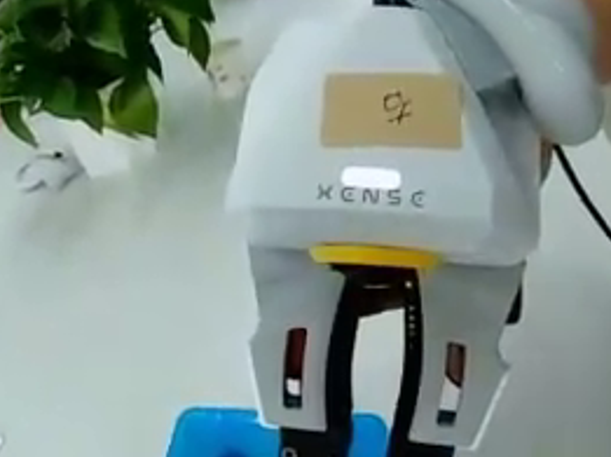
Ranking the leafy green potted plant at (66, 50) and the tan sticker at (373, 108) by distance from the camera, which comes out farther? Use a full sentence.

Out of the leafy green potted plant at (66, 50) and the tan sticker at (373, 108), the one further from the camera is the leafy green potted plant.

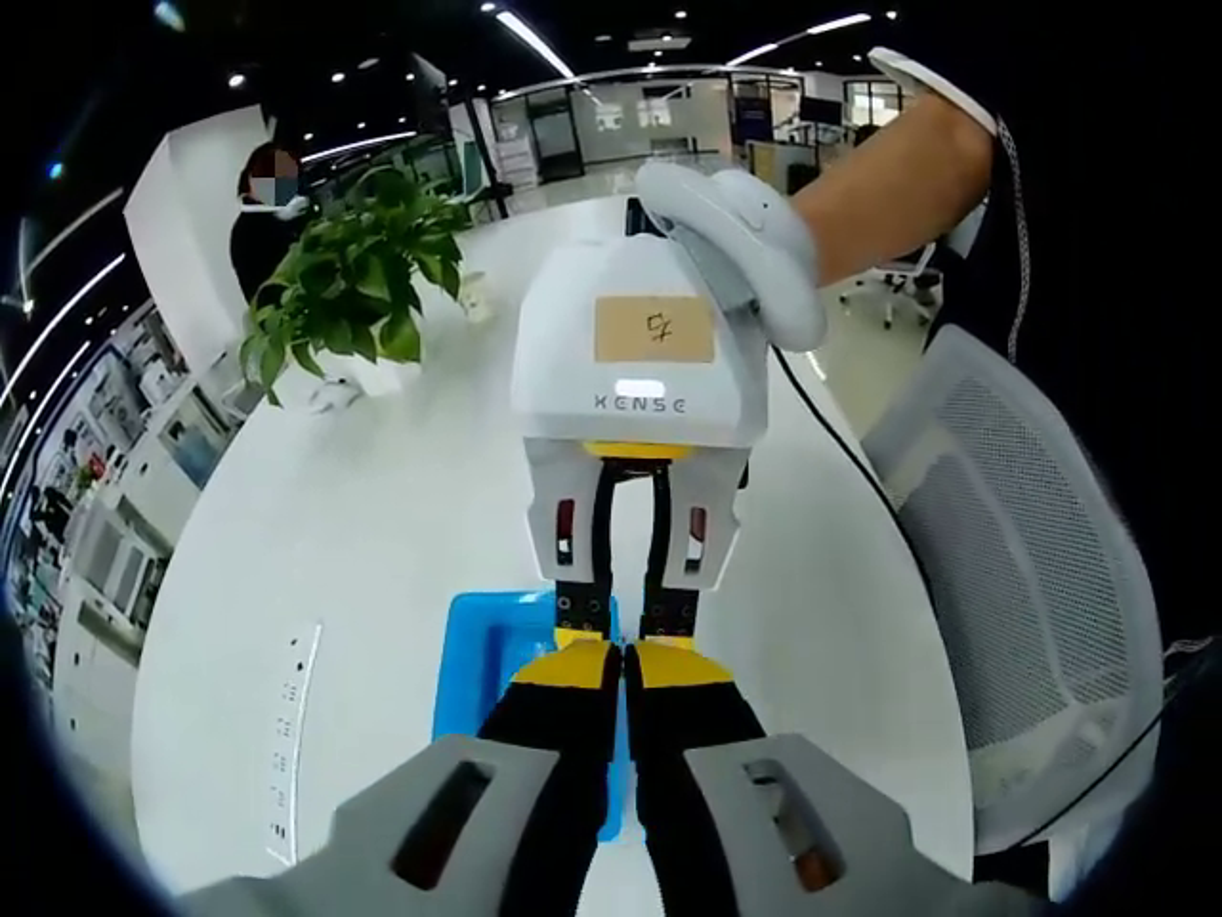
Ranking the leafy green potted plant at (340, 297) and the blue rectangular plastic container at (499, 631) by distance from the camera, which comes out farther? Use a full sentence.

Out of the leafy green potted plant at (340, 297) and the blue rectangular plastic container at (499, 631), the one further from the camera is the leafy green potted plant.

